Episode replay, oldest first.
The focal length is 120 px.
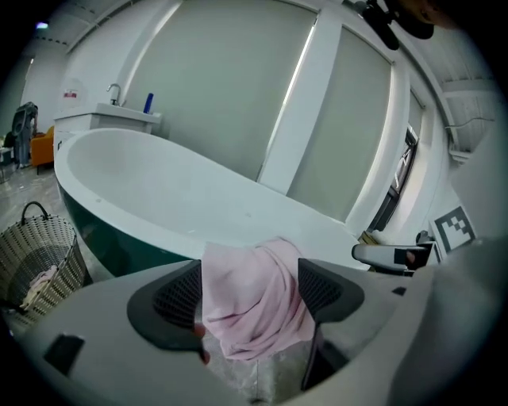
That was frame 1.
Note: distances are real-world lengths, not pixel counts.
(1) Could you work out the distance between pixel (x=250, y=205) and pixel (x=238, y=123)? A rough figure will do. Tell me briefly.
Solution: It's about 601 millimeters.
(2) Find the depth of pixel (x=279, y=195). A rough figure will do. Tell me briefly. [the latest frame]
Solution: That's 772 millimeters.
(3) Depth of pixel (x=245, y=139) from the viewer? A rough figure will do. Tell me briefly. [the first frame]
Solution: Roughly 816 millimeters.
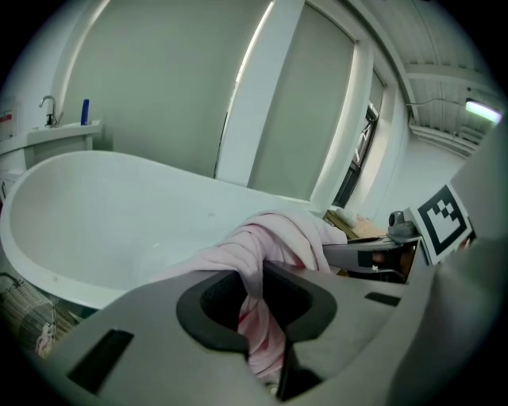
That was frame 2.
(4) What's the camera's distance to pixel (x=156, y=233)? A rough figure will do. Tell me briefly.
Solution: About 594 millimeters.
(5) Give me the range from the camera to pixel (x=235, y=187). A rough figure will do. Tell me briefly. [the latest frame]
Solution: That's 737 millimeters.
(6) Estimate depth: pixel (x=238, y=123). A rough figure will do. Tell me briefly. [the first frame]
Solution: Roughly 772 millimeters.
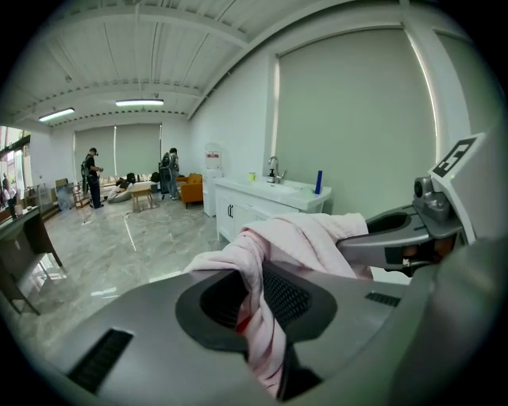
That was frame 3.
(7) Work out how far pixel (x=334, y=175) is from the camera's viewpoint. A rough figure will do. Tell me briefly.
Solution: Pixel (x=334, y=175) sits about 924 millimeters away.
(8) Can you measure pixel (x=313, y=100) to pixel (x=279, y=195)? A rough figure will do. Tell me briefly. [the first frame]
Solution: About 666 millimeters, straight-line.
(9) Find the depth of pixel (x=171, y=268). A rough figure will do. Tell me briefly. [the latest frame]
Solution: I'd estimate 966 millimeters.
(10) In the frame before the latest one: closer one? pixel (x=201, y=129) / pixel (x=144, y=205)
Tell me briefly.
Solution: Going with pixel (x=144, y=205).
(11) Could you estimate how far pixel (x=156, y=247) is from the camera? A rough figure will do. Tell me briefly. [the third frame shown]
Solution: That's 1203 millimeters.
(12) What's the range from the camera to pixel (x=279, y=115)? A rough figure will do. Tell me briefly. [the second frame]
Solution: Its depth is about 768 millimeters.
